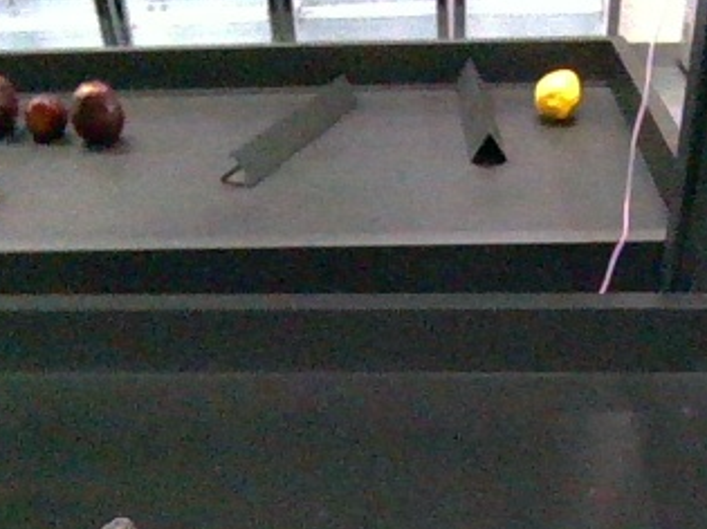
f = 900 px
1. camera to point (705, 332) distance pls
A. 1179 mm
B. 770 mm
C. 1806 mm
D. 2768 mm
B.
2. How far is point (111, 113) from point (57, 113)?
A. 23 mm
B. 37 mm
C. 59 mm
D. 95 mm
D.
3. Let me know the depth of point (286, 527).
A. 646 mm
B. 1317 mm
A.
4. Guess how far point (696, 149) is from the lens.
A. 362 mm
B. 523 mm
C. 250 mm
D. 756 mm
D.
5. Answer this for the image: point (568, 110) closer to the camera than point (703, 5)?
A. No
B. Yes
A.
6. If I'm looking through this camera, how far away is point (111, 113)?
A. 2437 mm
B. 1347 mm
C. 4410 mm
B.
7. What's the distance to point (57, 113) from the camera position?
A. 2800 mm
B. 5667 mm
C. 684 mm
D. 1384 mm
D.
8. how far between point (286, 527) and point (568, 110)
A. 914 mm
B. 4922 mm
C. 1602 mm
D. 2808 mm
A.
